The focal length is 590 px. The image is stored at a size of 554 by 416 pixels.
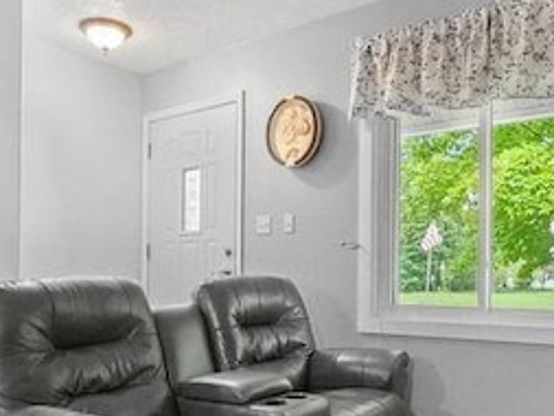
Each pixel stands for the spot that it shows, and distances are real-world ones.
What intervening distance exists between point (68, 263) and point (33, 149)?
0.79m

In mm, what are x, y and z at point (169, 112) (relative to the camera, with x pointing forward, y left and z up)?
(4470, 771, 667)

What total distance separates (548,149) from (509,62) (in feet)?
1.56

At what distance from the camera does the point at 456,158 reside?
3198 millimetres

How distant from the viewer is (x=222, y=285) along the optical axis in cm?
284

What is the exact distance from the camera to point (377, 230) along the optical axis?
3323 millimetres

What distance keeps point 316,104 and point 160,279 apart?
5.84 feet

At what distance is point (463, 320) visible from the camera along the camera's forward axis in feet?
9.89

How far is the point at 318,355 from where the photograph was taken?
2.90 meters

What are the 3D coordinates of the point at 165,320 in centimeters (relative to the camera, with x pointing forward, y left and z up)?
(255, 48, -50)

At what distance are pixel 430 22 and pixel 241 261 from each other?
1819 mm

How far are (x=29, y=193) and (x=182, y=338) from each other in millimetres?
1986

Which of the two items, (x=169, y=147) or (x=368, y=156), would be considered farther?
(x=169, y=147)

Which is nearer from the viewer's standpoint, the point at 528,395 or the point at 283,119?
the point at 528,395

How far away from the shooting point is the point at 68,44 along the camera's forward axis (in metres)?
4.23

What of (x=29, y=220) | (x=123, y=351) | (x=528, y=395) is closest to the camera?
(x=123, y=351)

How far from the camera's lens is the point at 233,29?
153 inches

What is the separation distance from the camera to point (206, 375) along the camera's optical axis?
243 centimetres

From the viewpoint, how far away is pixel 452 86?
3.01 meters

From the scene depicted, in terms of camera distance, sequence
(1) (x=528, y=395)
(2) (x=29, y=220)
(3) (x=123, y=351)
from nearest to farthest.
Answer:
1. (3) (x=123, y=351)
2. (1) (x=528, y=395)
3. (2) (x=29, y=220)

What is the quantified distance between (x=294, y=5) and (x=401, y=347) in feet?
6.62

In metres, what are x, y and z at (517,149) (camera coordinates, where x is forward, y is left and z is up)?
(3.01, -1.23, 0.28)

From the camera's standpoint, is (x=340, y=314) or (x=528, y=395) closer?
(x=528, y=395)
